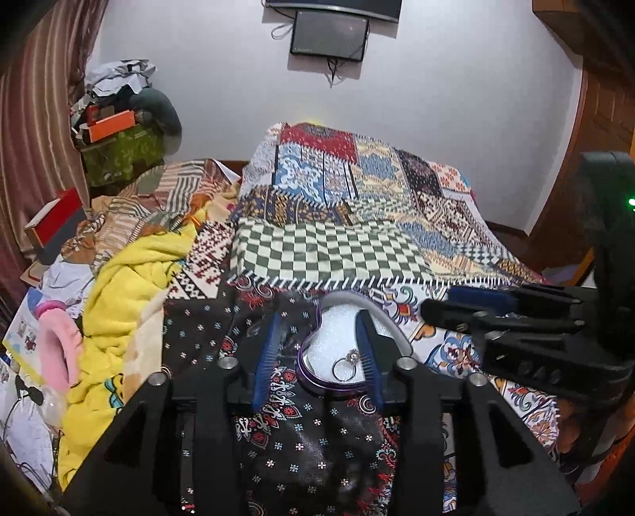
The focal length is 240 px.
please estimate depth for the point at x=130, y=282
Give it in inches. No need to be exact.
11 in

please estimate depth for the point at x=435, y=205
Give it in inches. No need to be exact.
26 in

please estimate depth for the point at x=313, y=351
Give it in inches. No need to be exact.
8 in

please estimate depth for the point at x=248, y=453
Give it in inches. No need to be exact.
5 in

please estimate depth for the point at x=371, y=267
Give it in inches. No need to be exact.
11 in

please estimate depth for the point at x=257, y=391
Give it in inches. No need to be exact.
3 in

